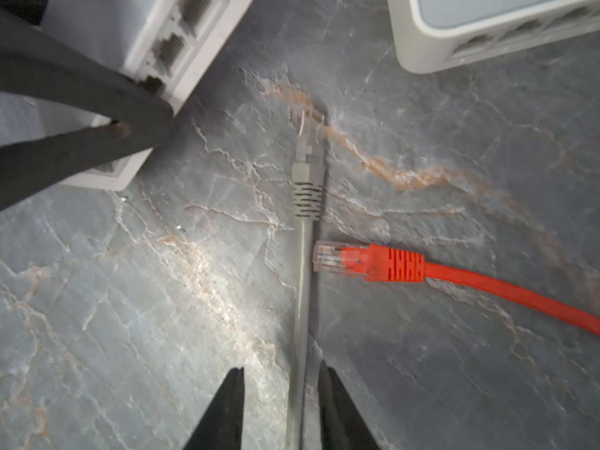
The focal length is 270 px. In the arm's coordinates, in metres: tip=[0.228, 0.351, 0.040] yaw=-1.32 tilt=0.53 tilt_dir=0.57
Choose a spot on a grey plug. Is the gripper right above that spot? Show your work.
Grey plug: at (308, 182)
Spot straight below the gripper: (287, 353)
Error right in the picture ~ 0.010 m
Error up in the picture ~ 0.070 m
Picture right, in the arm's axes = (cos(yaw), sin(yaw)) = (cos(-1.32), sin(-1.32)) = (0.248, -0.969)
Picture up, in the arm's axes = (-sin(yaw), cos(yaw)) = (0.969, 0.248)
Move = error right * picture right + error up * picture up = 0.010 * (0.248, -0.969) + 0.070 * (0.969, 0.248) = (0.070, 0.008) m
New position = tip + move = (0.228, 0.351) + (0.070, 0.008) = (0.298, 0.359) m
Distance to move = sqrt(0.070**2 + 0.008**2) = 0.070 m
Lined up (within 0.02 m)? 0.070 >= 0.02, so no
